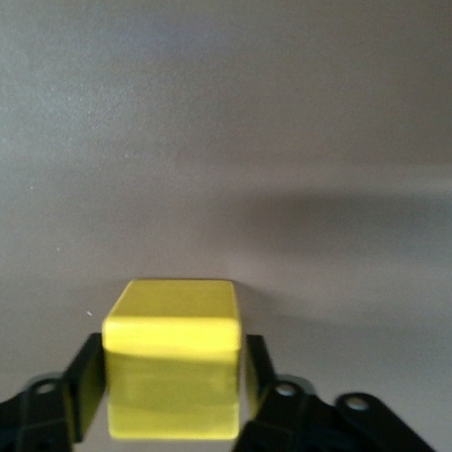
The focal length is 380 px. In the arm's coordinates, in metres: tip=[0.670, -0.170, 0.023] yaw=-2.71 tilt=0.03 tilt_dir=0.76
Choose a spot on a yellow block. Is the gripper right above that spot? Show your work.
Yellow block: at (172, 332)
Spot straight below the gripper: (179, 355)
Error right in the picture: about 0.000 m
Error up in the picture: about 0.022 m
Picture right, in the arm's axes = (cos(yaw), sin(yaw)) = (cos(-2.71), sin(-2.71)) = (-0.908, -0.418)
Picture up, in the arm's axes = (-sin(yaw), cos(yaw)) = (0.418, -0.908)
Move = error right * picture right + error up * picture up = 0.000 * (-0.908, -0.418) + 0.022 * (0.418, -0.908) = (0.009, -0.020) m
New position = tip + move = (0.670, -0.170) + (0.009, -0.020) = (0.679, -0.190) m
Distance to move = sqrt(0.009^2 + (-0.020)^2) = 0.022 m
Lined up (within 0.02 m)? 0.022 >= 0.02, so no
